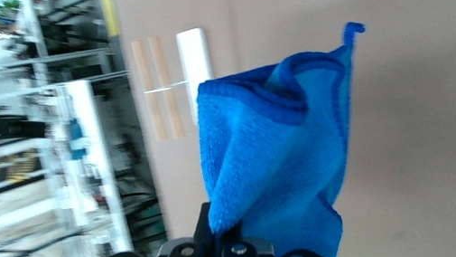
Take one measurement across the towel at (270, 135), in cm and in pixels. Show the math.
Real size ≈ 7.4 cm
Endpoints: (199, 127), (348, 144)
Size in pixels = √((348 − 199)² + (144 − 127)²) = 150 px
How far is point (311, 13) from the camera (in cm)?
53.3
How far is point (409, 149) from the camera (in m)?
0.464
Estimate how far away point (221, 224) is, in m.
0.136
